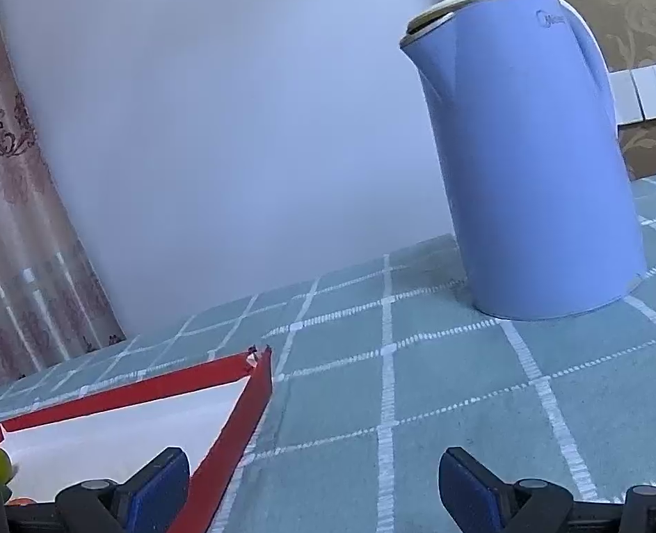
Need depth of the spot at [254, 204] from the camera. Give it in inches. Just the number.
Answer:
45.5
In this picture, how far from the camera is the spot at [204, 237], in inches? Just the number.
Answer:
48.4
Give me the range from the camera to the spot at [85, 280]. Give it in inches. Just the number.
Answer:
55.3
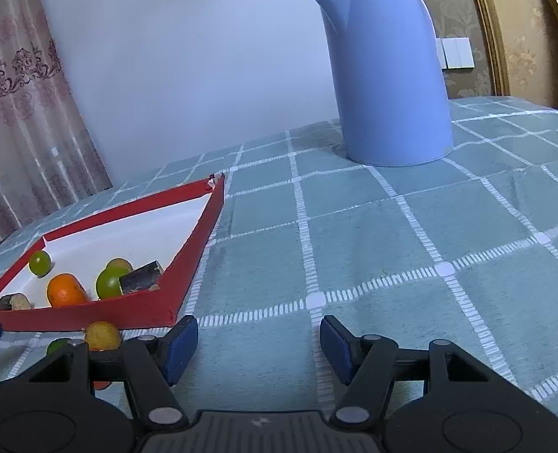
Need depth of the spot at [214, 113] from the camera. Give it in inches. Just the number.
Answer:
41.7
In this picture, how far from the camera is the spot at [159, 210], in inches? Just the number.
Answer:
14.3
Give me the range from the camera to the spot at [280, 320]. Give it in inches. Just the number.
Answer:
7.3
